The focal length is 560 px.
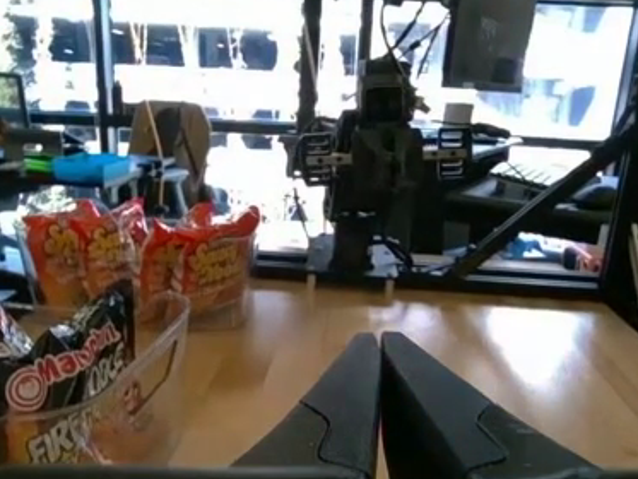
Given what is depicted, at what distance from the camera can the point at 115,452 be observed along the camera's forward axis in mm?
348

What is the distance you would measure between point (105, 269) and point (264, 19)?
9.206 ft

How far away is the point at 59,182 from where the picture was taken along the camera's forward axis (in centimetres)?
188.7

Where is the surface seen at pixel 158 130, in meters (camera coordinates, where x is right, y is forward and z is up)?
(-0.797, 2.765, 0.537)

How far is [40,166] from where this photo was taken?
1911 mm

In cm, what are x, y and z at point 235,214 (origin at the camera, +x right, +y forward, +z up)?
(-9.8, 64.9, 2.9)

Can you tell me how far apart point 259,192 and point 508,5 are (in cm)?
227.8

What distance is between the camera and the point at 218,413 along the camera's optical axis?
1.478ft

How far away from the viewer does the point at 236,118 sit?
324.7cm

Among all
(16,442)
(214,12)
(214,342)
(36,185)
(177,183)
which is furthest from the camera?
(214,12)

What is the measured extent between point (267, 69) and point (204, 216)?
8.789 feet

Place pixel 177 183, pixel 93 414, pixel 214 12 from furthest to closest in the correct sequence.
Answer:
pixel 214 12 → pixel 177 183 → pixel 93 414

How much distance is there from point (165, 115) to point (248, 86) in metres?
0.61

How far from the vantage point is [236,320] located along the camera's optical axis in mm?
620

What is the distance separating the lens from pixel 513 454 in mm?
60

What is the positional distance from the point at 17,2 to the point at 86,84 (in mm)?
552

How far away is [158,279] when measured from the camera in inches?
23.47

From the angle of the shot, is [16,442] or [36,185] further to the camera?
[36,185]

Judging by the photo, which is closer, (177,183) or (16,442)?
(16,442)

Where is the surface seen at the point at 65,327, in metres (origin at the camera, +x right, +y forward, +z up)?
(-0.160, 0.347, -0.056)

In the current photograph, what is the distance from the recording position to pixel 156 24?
3.16m

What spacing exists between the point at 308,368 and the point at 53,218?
1.049ft

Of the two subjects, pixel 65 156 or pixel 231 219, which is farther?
pixel 65 156
